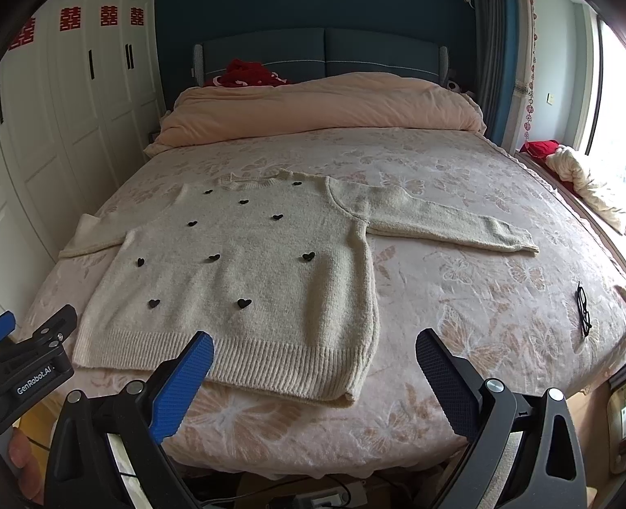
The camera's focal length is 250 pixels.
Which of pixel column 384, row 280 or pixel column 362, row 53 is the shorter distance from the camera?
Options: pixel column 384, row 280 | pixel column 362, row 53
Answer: pixel column 384, row 280
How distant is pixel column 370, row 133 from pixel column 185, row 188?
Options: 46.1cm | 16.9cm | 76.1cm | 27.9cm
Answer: 76.1cm
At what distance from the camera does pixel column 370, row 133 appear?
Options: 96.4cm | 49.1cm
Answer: 96.4cm
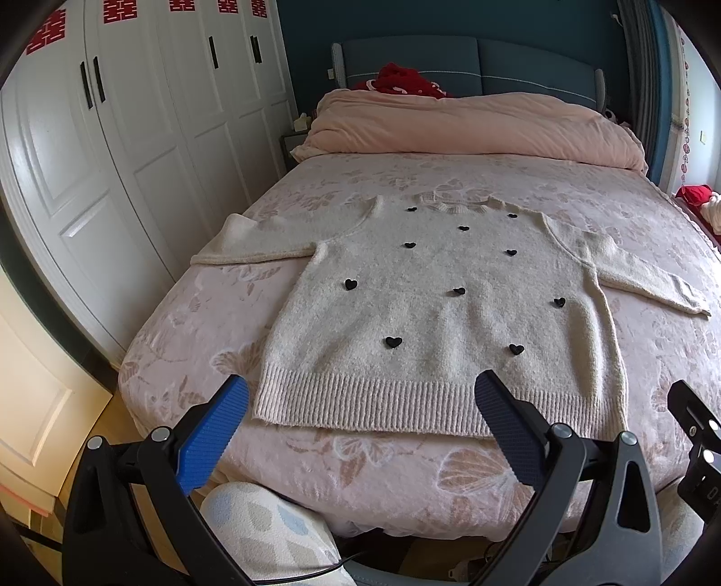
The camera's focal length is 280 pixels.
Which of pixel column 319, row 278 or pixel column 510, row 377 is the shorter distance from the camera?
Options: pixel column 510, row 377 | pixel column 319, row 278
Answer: pixel column 510, row 377
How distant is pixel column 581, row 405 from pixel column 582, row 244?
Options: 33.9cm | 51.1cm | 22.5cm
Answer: 33.9cm
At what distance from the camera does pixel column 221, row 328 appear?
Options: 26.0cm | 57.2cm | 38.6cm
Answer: 38.6cm
